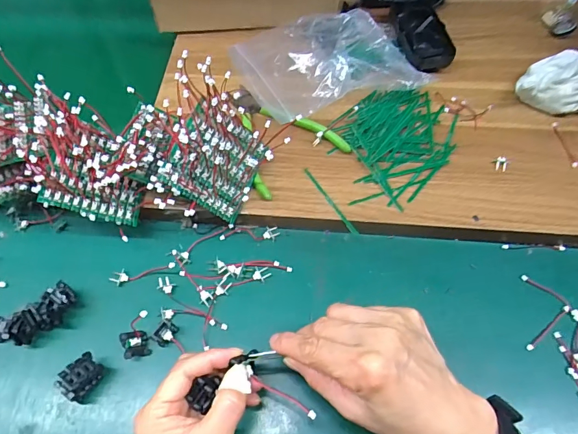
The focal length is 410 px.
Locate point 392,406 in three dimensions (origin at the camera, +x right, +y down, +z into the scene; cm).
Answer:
(6.1, 11.2, 24.6)

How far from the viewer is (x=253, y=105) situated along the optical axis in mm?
454

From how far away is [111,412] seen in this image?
334mm

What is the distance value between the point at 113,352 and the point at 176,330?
0.184 ft

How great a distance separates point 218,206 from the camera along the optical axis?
37.5 centimetres

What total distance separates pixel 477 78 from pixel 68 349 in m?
0.511

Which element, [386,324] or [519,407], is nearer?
[386,324]

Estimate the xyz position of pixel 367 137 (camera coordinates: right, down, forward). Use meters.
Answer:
(0.081, -0.083, 0.432)

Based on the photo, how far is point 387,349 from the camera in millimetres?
250

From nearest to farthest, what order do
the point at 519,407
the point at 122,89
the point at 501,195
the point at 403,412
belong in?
the point at 403,412, the point at 519,407, the point at 501,195, the point at 122,89

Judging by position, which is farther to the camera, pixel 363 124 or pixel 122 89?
pixel 122 89

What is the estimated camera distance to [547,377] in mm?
353

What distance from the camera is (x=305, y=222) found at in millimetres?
402

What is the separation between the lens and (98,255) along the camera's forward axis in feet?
1.315

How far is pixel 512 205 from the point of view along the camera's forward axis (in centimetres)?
40.1

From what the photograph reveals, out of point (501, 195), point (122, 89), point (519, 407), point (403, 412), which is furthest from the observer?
point (122, 89)

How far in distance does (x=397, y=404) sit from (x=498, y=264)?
0.215 meters

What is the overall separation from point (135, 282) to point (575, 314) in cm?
39.9

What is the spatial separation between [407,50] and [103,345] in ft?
1.470

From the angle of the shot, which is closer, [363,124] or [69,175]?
[69,175]

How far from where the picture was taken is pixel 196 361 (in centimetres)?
29.2

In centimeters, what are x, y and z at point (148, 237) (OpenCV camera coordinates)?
(-14.1, 2.1, 41.1)

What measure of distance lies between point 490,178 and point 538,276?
0.335ft
